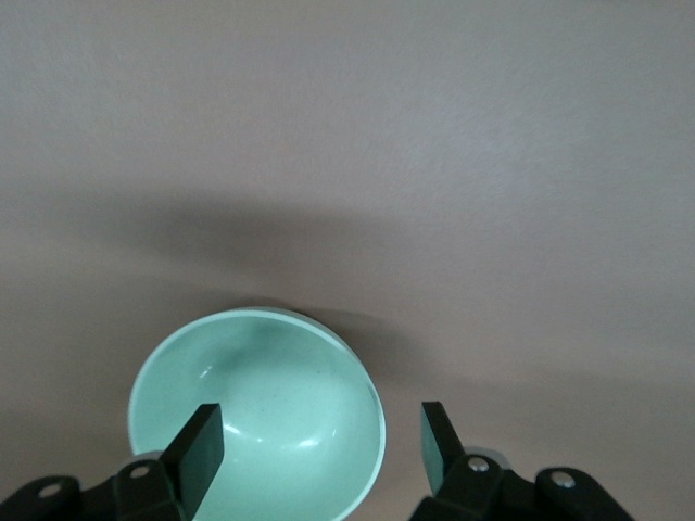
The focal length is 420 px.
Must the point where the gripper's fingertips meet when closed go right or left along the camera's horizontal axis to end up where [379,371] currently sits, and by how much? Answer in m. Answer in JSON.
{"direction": "right", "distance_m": 0.029}

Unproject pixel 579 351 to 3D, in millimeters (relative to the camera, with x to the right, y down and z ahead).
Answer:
(142, 55, 258)

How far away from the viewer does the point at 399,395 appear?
26.7cm

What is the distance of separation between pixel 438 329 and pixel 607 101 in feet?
0.53

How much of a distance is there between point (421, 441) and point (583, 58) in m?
0.22

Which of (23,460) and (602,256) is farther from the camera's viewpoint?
(23,460)

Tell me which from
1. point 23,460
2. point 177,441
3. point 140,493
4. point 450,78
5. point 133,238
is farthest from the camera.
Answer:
point 23,460

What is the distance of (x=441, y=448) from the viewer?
12.0cm

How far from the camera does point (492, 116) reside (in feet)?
0.77

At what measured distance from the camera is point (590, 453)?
0.27 metres

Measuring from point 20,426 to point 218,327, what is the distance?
167 millimetres

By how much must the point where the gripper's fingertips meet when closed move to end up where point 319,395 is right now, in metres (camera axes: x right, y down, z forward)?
(-0.008, 0.023, 0.096)

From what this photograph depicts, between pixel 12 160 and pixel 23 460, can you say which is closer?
pixel 12 160

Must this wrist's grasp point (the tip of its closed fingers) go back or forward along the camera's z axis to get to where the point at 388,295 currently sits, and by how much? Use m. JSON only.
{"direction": "forward", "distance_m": 0.091}

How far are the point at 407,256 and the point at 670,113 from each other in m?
0.17

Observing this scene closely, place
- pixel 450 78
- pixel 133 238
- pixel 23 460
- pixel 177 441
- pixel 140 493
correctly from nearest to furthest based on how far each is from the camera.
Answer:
1. pixel 140 493
2. pixel 177 441
3. pixel 450 78
4. pixel 133 238
5. pixel 23 460

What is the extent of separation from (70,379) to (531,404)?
29.9cm

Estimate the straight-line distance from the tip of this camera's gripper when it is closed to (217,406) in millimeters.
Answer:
40

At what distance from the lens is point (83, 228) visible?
0.25 metres

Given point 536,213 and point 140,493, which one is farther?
point 536,213

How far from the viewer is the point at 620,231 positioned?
0.24 metres

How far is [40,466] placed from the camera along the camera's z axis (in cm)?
28.4

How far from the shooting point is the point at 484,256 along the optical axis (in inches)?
9.79

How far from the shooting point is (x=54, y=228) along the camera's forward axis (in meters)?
0.25

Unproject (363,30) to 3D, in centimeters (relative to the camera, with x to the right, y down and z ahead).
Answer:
(0.7, -12.6, 22.7)

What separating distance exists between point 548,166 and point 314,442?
0.22m

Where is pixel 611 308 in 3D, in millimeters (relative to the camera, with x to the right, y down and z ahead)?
(158, 28, 252)
